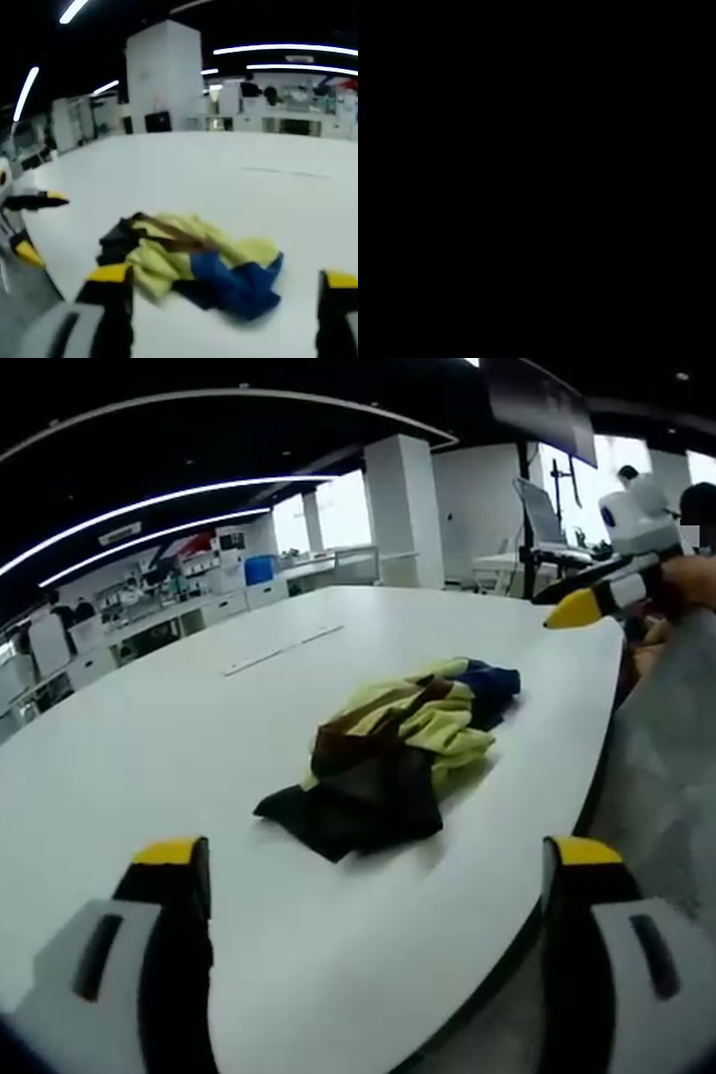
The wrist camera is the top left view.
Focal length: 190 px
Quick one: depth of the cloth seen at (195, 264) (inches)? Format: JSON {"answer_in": 8.3}
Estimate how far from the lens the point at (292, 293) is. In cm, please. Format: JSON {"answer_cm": 17.3}
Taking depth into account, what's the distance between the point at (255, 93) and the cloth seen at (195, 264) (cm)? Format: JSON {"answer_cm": 462.3}
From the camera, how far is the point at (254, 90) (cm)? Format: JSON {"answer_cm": 391.1}
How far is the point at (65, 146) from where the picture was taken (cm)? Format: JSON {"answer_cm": 518.1}
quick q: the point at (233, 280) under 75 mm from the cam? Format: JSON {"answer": false}
